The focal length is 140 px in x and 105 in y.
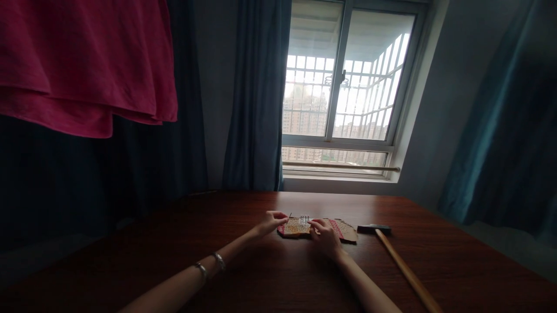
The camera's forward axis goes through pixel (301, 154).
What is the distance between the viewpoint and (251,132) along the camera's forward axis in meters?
0.793

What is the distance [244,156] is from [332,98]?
82.8 cm

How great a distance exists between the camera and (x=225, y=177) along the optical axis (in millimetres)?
937

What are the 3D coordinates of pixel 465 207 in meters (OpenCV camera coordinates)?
(1.127, 0.486, 0.930)

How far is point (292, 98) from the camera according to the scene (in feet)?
5.297

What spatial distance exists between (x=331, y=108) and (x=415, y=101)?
61.5 cm

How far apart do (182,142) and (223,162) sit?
0.280 m

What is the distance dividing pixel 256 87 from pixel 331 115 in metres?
0.556

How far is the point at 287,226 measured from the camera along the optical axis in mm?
491

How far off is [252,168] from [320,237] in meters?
0.622

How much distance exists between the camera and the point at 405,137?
1073 mm

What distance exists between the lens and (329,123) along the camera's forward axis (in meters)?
1.063

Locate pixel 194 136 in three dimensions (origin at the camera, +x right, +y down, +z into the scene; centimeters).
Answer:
(-61.5, -13.2, 77.2)

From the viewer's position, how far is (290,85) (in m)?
1.586

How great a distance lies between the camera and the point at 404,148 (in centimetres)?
106.2

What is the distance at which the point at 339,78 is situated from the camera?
37.46 inches

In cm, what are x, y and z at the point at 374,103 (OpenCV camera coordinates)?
(80.3, -74.3, 149.7)
